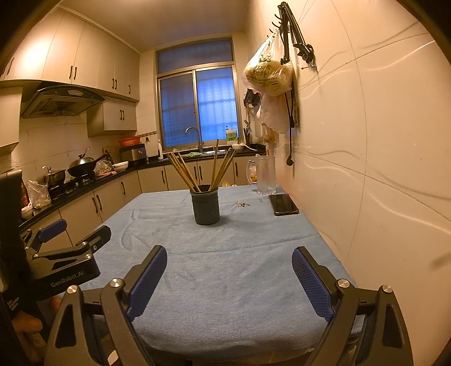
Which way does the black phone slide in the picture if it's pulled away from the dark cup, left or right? right
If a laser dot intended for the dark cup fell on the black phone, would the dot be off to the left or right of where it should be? right
